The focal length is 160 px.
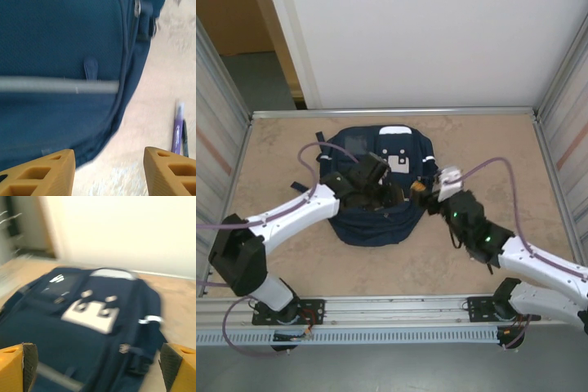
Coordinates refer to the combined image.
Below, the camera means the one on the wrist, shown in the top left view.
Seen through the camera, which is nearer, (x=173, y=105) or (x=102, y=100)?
(x=102, y=100)

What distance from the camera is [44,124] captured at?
145 mm

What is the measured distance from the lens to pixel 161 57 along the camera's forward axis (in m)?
0.29

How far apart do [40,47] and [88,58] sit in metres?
0.04

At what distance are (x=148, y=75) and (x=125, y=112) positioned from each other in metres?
0.08

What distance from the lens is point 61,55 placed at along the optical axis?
0.14m

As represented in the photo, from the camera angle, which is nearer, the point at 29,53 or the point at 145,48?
the point at 29,53

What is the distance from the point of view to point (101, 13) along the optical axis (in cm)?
14.8

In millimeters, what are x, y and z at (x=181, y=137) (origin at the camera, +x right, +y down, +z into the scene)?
(178, 83, 328)

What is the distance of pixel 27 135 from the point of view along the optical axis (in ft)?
0.46

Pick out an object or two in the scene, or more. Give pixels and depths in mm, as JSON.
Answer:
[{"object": "thin black pen", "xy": [185, 139], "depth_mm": 338}, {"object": "purple pen", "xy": [177, 131], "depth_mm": 320}]

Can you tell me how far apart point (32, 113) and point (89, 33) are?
0.09 metres

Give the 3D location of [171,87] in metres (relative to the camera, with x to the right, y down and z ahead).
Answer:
(0.148, -0.021, 0.311)

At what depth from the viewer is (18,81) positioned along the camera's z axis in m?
0.13

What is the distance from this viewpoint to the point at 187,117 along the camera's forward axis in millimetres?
345

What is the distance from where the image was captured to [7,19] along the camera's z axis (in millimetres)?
120

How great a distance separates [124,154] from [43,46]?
8.58 inches

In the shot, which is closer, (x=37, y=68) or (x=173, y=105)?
(x=37, y=68)
